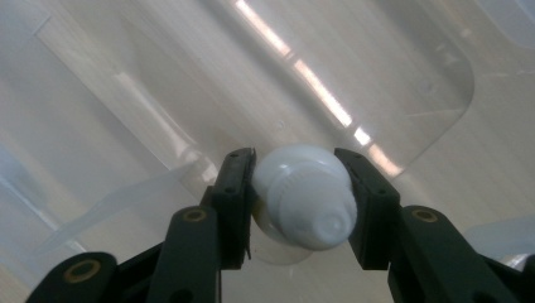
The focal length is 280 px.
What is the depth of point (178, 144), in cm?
16.8
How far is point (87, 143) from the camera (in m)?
0.168
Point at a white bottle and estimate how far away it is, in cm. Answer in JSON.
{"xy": [305, 200], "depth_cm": 6.9}
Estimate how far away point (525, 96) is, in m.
0.163
